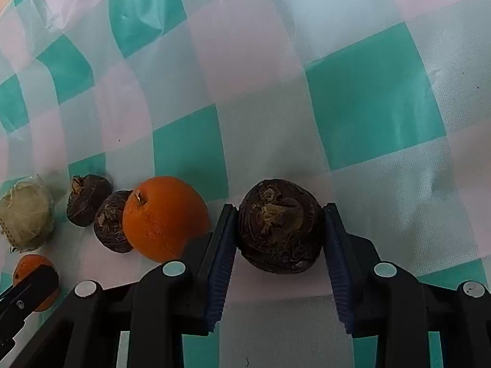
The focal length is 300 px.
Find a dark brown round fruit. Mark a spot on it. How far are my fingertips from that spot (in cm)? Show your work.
Where the fingertips would meet: at (281, 222), depth ≈ 12.9 cm
Dark brown round fruit: at (281, 217), depth ≈ 10.7 cm
Ahead = object depth − fingertip depth = 10.7 − 12.9 = -2.2 cm
Right of the fingertips ≈ 0.0 cm
Down from the fingertips ≈ -0.8 cm
Distance = √(ahead² + right² + down²) = √((-2.2)² + 0.0² + (-0.8)²) = 2.3 cm
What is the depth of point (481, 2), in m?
0.10
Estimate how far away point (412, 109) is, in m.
0.12
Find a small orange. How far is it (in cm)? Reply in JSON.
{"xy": [165, 213], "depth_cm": 12.3}
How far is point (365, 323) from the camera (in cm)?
6.5
